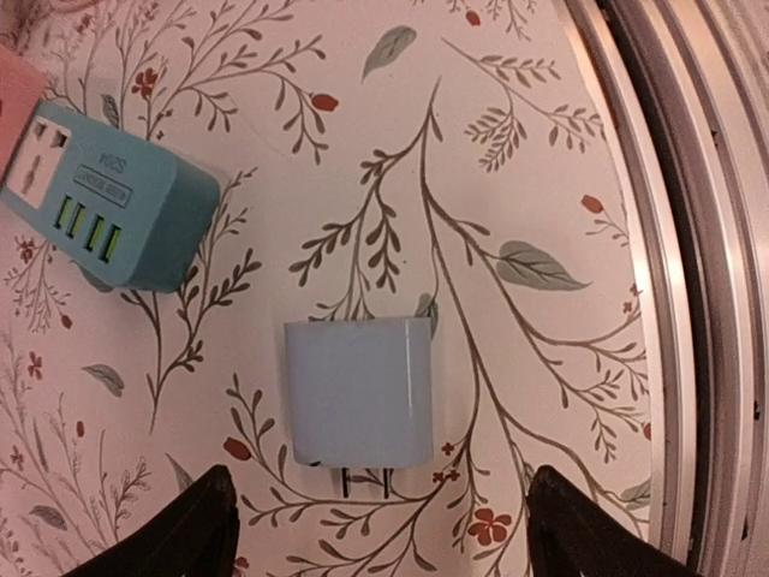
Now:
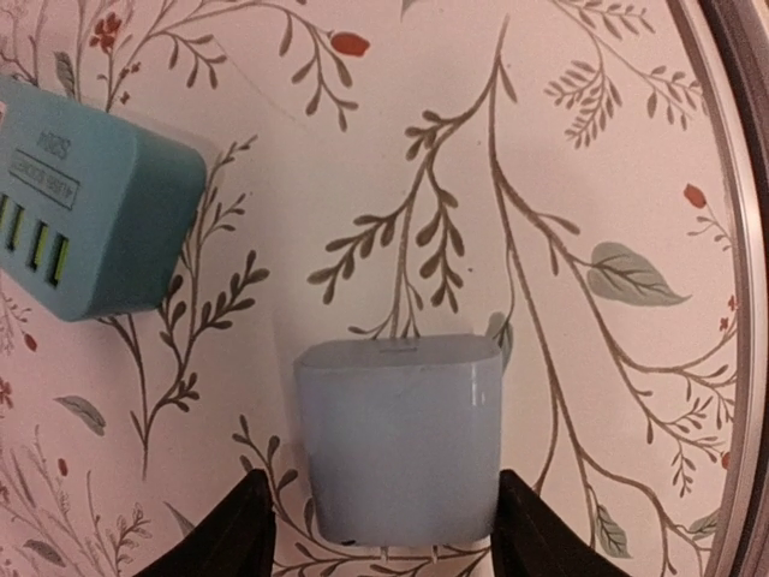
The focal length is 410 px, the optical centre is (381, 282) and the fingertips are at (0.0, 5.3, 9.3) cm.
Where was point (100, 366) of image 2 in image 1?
[125, 337]
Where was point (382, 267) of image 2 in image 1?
[341, 260]
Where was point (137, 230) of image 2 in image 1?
[171, 226]
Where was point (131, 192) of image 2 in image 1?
[169, 199]
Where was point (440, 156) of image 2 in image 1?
[384, 182]
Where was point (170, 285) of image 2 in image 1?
[187, 273]
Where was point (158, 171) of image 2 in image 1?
[188, 186]
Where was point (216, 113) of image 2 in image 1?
[229, 150]
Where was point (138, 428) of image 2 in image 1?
[151, 388]
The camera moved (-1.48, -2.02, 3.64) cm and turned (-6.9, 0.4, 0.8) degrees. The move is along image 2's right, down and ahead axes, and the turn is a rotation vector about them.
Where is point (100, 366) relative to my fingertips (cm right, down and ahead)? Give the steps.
In image 1: (125, 337)
Lens distortion: large, but it mostly cancels out here
With the camera's turn undone = (125, 337) rotated by (6.9, -0.4, -0.8) degrees = (124, 291)
Disparity in y = 291 - 366 = -75 px
Pixels from centre = 291 - 282 = 9 px
Depth = (focal length · move down - pixels from centre · move ahead) / disparity = (410 · (-2.02) - 9 · 3.64) / (-75) = (-828.2 - 32.76) / (-75) = -860.96 / (-75) = 11.5 cm
Right of the camera ≈ -9.5 cm
Down from the camera ≈ 2.8 cm
Offset = (right, down, depth) - fingertips = (-9.5, 2.8, 11.5) - (0.0, 5.3, 9.3) = (-9.5, -2.5, 2.2) cm
If I closed now, would that point be between the fingertips? no
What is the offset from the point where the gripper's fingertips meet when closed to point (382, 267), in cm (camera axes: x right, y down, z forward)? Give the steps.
In image 1: (341, 260)
Lens distortion: small
With the camera's turn undone = (341, 260) rotated by (6.9, -0.4, -0.8) degrees = (337, 210)
Disparity in y = 210 - 267 = -57 px
Pixels from centre = 210 - 282 = -72 px
Depth = (focal length · move down - pixels from centre · move ahead) / disparity = (410 · (-2.02) - (-72) · 3.64) / (-57) = (-828.2 - (-262.08)) / (-57) = -566.12 / (-57) = 9.9 cm
Right of the camera = (x - centre x) · depth / focal length = (382 - 381) · 9.9 / 410 = 0.0 cm
Down from the camera = (y - centre y) · depth / focal length = (267 - 282) · 9.9 / 410 = -0.4 cm
Offset = (right, down, depth) - fingertips = (0.0, -0.4, 9.9) - (0.0, 5.3, 9.3) = (0.0, -5.7, 0.6) cm
If I closed now, would that point be between the fingertips? no
